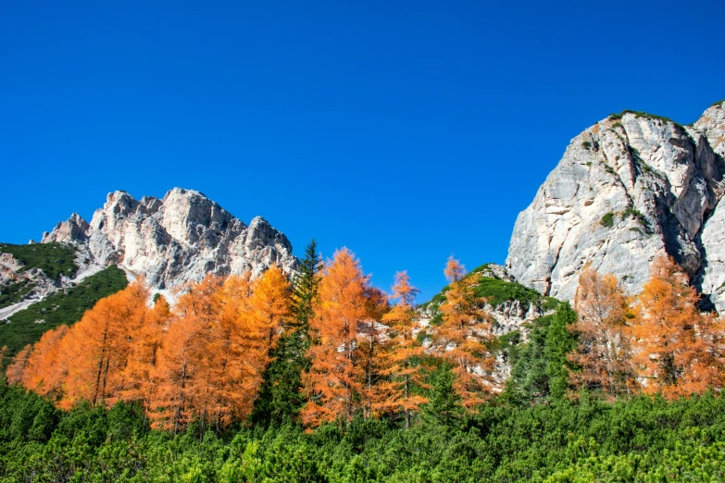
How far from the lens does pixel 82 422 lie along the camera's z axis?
15602 mm

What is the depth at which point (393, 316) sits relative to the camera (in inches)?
693

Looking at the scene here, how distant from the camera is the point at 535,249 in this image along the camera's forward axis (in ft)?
213

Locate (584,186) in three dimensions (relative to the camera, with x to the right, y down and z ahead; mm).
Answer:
(33159, -8221, 61812)

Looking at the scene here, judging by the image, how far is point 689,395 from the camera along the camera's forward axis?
17.3 meters

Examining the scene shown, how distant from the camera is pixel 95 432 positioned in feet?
45.2

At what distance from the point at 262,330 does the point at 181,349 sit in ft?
12.4

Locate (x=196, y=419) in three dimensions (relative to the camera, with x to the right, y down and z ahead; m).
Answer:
(-7.26, 7.81, 18.14)

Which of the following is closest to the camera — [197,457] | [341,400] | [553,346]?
[197,457]

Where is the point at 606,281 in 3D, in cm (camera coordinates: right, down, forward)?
(1421, 235, 2417)

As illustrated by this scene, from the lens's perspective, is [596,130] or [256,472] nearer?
[256,472]

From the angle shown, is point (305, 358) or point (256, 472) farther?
point (305, 358)

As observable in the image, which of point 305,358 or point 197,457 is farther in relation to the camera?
point 305,358

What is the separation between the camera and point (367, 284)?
18.8 meters

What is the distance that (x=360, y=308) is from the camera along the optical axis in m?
17.2

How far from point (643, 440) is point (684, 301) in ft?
44.0

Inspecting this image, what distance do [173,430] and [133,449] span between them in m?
9.54

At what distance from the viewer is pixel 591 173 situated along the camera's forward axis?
61906 millimetres

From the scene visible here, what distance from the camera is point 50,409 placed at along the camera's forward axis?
16578 millimetres

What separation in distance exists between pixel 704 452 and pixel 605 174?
6216 cm

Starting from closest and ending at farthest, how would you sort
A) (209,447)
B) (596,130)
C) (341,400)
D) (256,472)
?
(256,472)
(209,447)
(341,400)
(596,130)

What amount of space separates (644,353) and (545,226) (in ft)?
158

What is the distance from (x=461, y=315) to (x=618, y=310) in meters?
9.73
